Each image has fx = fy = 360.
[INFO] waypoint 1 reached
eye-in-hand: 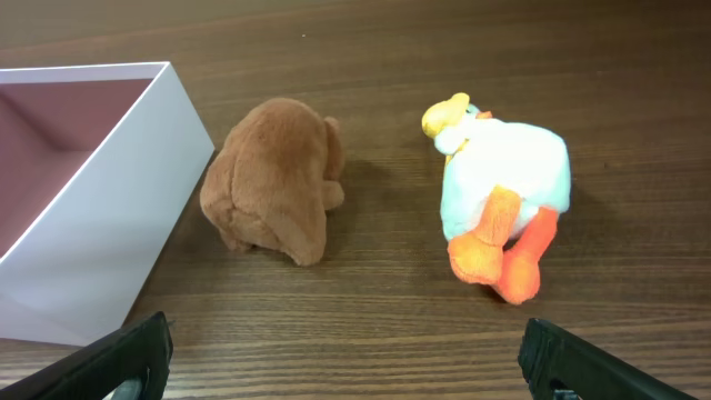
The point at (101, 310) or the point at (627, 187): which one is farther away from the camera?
The point at (627, 187), I'd say.
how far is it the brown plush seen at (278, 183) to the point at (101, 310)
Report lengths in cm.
Roughly 13.6 centimeters in a straight line.
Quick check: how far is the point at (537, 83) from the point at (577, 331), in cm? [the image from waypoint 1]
~25.3 centimeters
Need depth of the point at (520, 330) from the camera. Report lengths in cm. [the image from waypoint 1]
Looks like 20.8 centimeters.
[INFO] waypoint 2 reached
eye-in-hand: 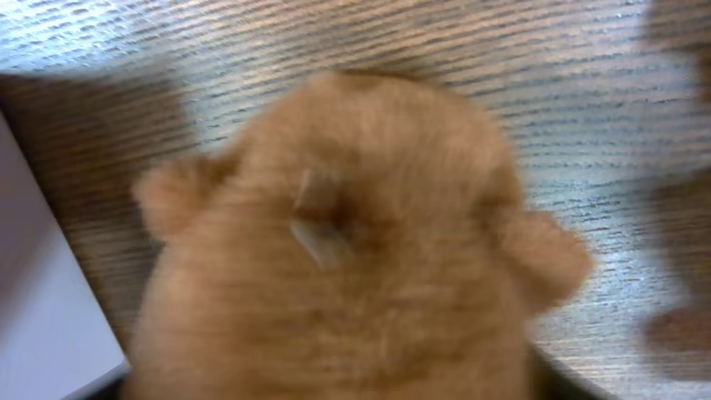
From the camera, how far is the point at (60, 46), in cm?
9.6 centimeters.
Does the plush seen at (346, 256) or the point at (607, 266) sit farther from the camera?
The more distant is the point at (607, 266).
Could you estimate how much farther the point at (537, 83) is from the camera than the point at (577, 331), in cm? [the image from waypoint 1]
15.5 centimeters, approximately.
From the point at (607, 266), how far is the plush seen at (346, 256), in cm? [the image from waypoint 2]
Looks like 8.6 centimeters.
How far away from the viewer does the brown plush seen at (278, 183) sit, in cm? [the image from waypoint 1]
Looks like 21.4 centimeters.
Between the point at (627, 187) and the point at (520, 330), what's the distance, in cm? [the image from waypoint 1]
It comes to 14.8 centimeters.
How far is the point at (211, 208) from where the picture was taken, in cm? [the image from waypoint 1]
Close to 22.1 centimeters.
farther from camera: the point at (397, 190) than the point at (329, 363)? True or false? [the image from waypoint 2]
true
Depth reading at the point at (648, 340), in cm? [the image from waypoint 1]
Around 19.7 centimeters.
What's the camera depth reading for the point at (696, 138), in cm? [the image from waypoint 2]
Estimated at 9.4 centimeters.
